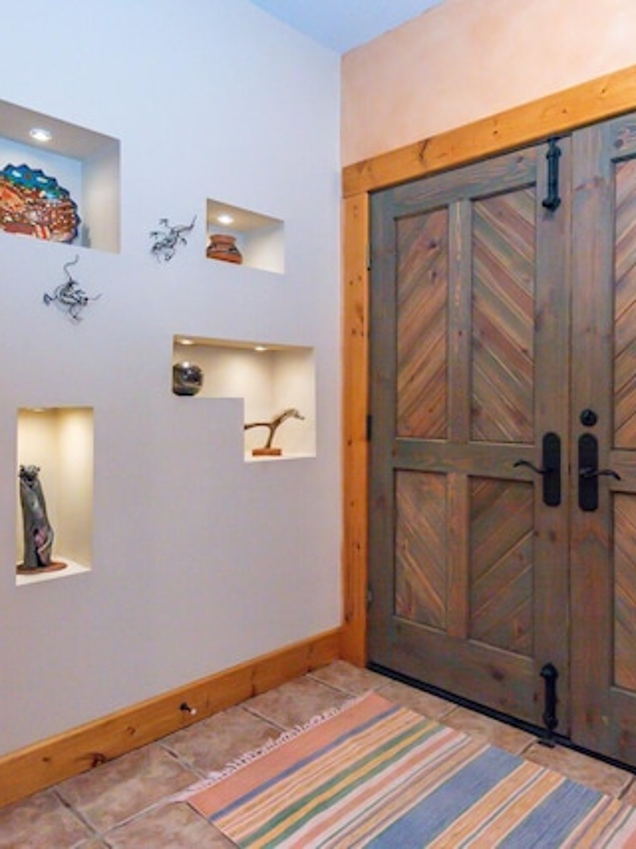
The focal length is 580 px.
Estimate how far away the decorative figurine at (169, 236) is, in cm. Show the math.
Endpoints: (194, 216), (160, 262)
Actual span ≈ 21.4 cm
Apparent span = √((194 - 160)² + (262 - 216)²) = 57 px
Distance = focal length × actual span / apparent span = 580 × 21.4 / 57 = 217.8 cm
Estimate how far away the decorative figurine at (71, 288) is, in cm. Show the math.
Endpoints: (80, 255), (44, 305)
Actual span ≈ 20.0 cm
Apparent span = √((80 - 44)² + (305 - 255)²) = 62 px
Distance = focal length × actual span / apparent span = 580 × 20.0 / 62 = 187.1 cm
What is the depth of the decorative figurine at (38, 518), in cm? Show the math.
Endpoints: (36, 465), (37, 571)
Actual span ≈ 36.1 cm
Apparent span = √((37 - 36)² + (571 - 465)²) = 106 px
Distance = focal length × actual span / apparent span = 580 × 36.1 / 106 = 197.5 cm
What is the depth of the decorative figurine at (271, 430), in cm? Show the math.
Endpoints: (244, 430), (299, 411)
Actual span ≈ 27.5 cm
Apparent span = √((299 - 244)² + (430 - 411)²) = 58 px
Distance = focal length × actual span / apparent span = 580 × 27.5 / 58 = 275.0 cm
